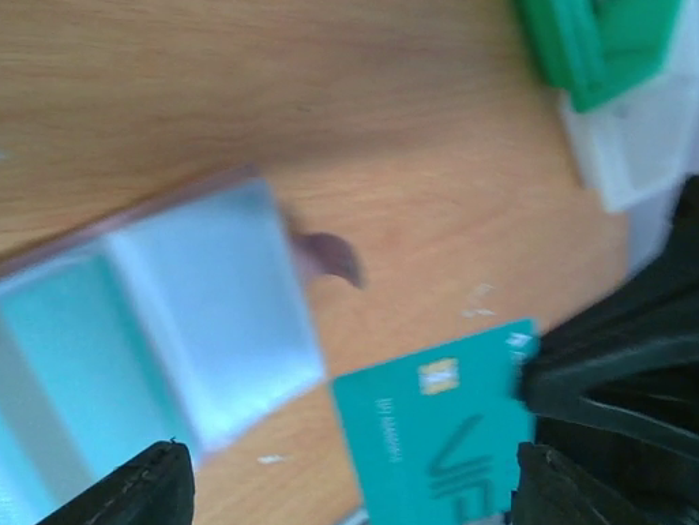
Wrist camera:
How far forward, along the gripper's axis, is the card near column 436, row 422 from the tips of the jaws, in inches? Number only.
1.7

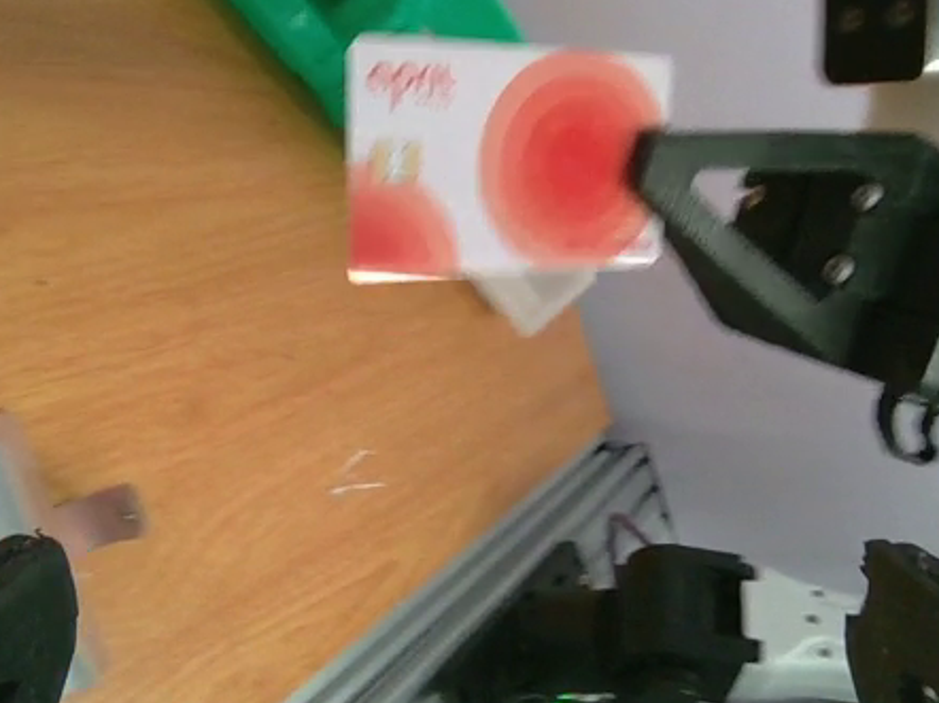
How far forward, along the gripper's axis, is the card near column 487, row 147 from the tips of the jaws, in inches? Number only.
4.8

